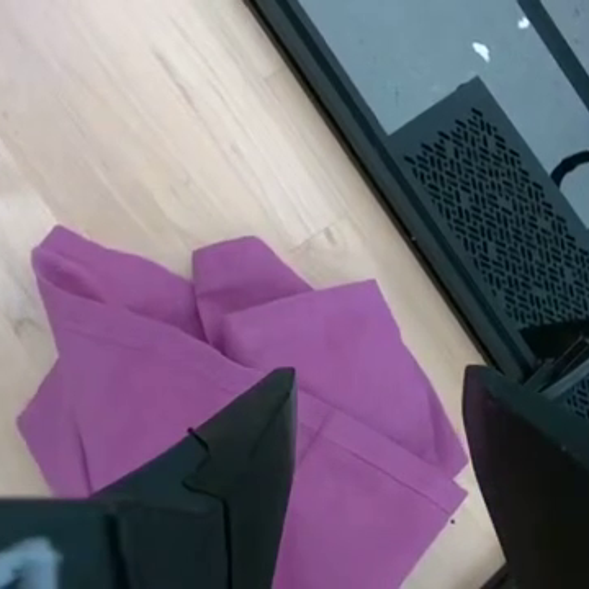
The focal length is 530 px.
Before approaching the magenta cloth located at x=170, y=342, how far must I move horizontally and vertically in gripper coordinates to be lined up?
Move 8.2 cm to the left and 4.7 cm down.

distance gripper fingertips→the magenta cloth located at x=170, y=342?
I'd put it at 15.5 cm.

